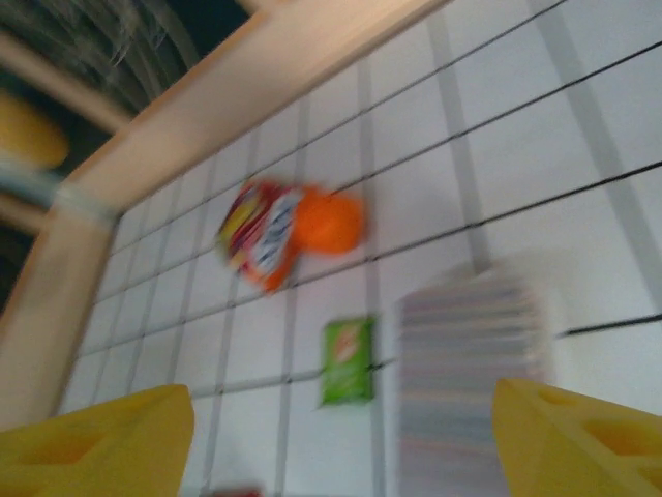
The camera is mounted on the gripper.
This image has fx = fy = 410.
Only counting the approach direction, the green sachet is forward of the fingertip plane by 21.0 cm.
Measured left/right from the fingertips, the green sachet sits 1.2 cm right.
